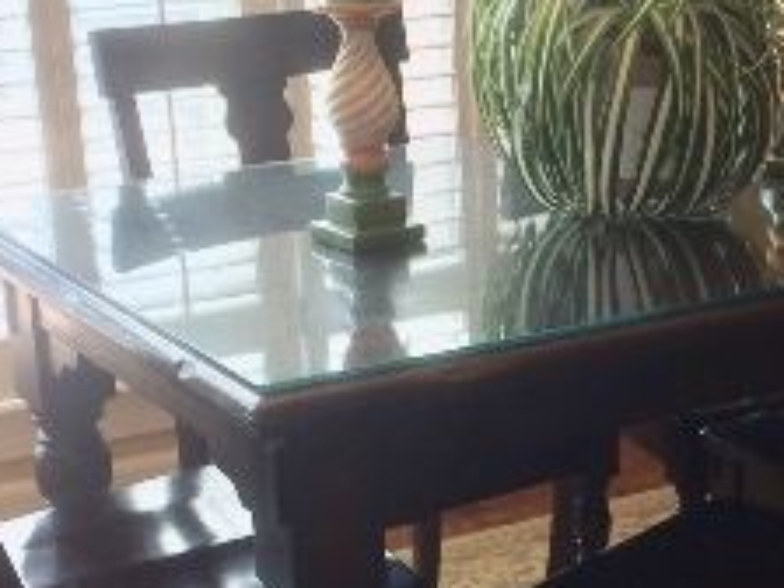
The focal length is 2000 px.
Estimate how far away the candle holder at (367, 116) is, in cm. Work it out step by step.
Opposite edges: (367, 5), (367, 258)
Physical span ≈ 26.3 cm
Span in the image = 258 - 5 = 253 px
Distance = focal length * physical span / span in the image = 2000 * 26.3 / 253 = 207.9 cm
